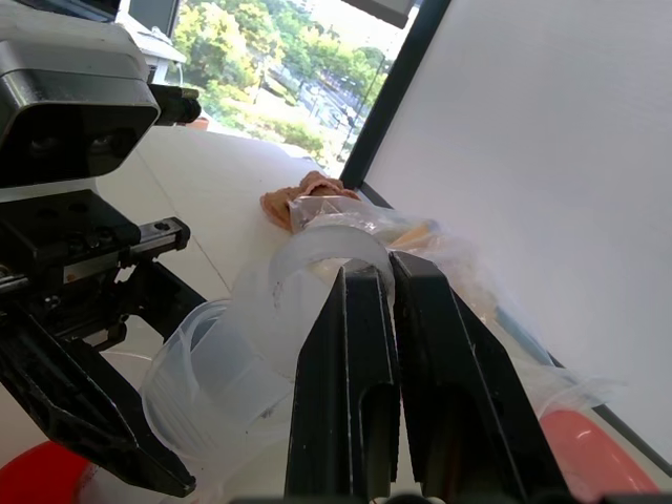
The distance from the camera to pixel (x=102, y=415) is 11.2 cm.
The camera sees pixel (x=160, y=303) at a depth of 17.1 cm.
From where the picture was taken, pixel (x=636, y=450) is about 49.3 cm away.
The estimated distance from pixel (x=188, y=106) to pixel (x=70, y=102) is 5.6 cm.
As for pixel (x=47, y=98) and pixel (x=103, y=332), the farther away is pixel (x=103, y=332).
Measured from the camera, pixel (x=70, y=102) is 10.2 cm away.
